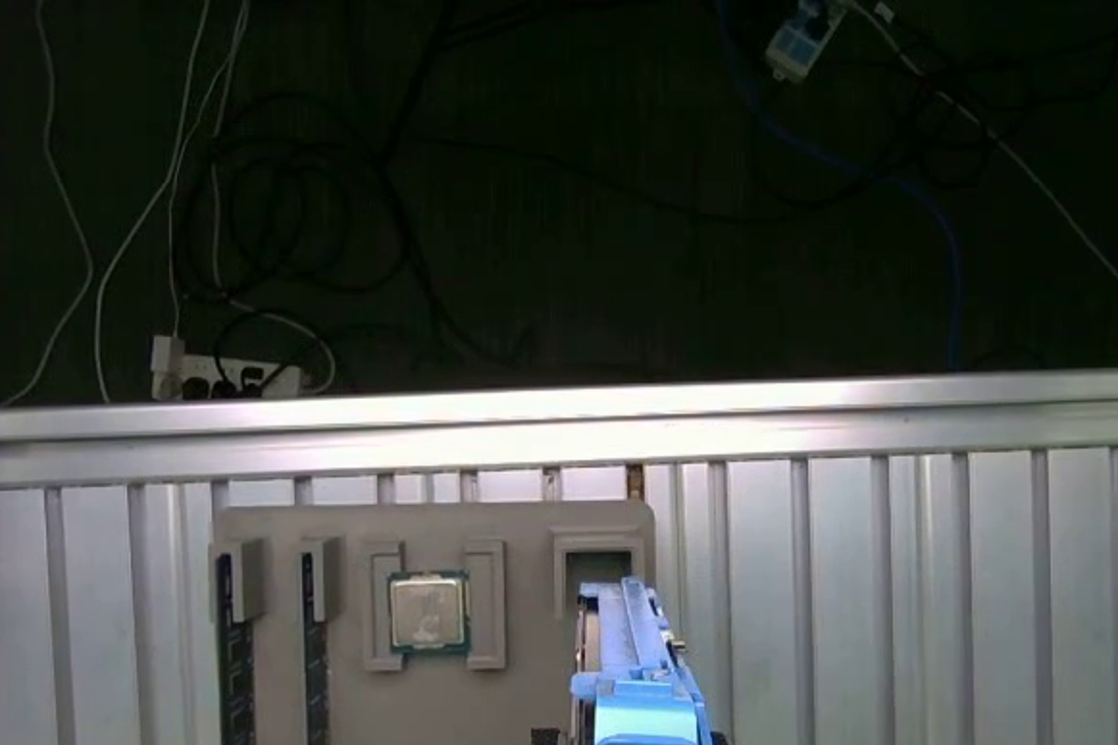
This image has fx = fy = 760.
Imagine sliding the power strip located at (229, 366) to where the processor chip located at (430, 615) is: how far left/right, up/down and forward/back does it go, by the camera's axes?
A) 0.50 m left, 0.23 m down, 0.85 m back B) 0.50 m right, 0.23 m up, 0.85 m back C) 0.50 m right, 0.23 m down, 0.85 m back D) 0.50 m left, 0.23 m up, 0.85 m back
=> C) 0.50 m right, 0.23 m down, 0.85 m back
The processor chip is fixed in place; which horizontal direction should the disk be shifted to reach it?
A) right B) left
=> B) left
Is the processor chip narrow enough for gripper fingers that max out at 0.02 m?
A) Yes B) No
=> B) No
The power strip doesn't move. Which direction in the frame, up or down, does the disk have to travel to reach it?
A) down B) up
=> B) up
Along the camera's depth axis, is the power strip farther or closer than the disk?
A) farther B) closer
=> A) farther
